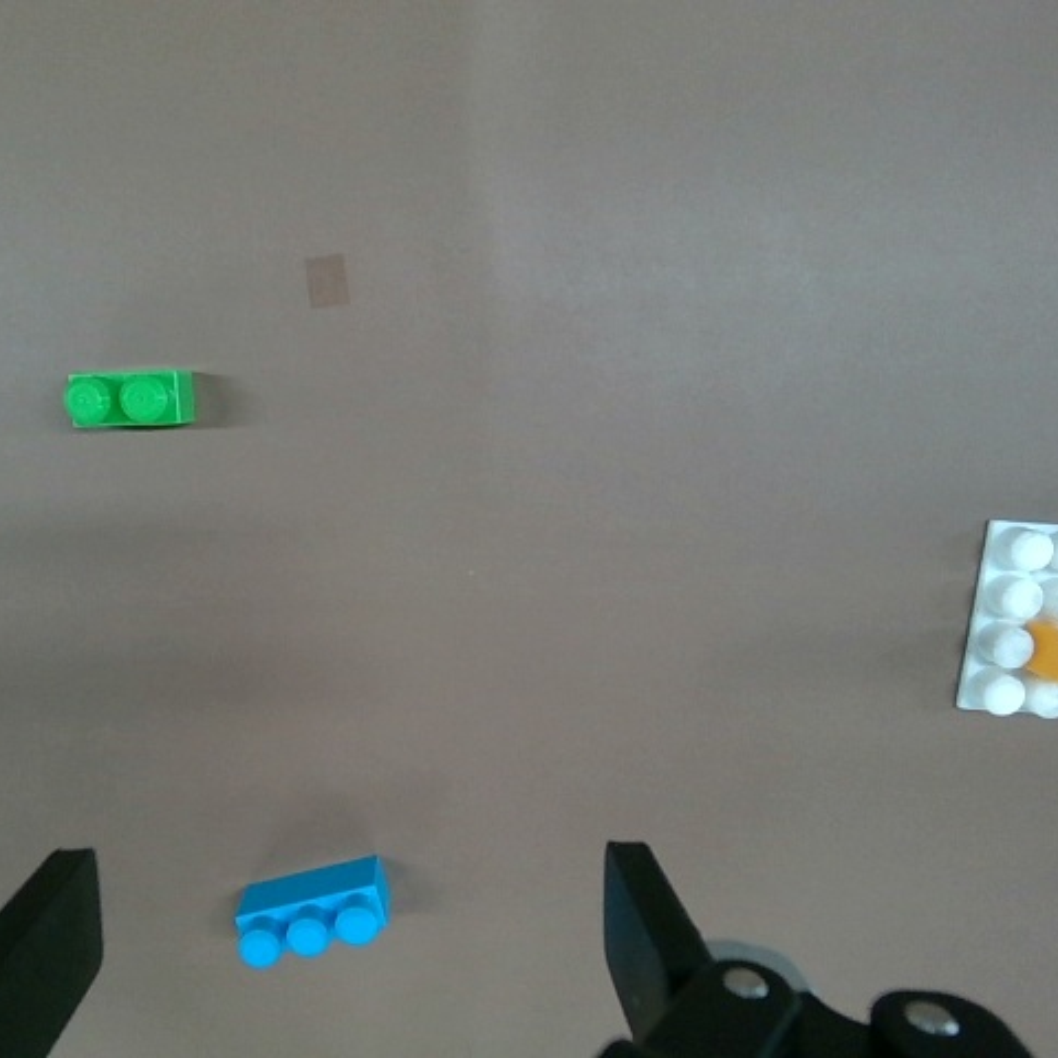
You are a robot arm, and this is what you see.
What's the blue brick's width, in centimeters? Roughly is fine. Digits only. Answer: 5
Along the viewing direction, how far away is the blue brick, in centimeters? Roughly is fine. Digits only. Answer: 55
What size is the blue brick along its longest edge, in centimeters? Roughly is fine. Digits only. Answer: 10
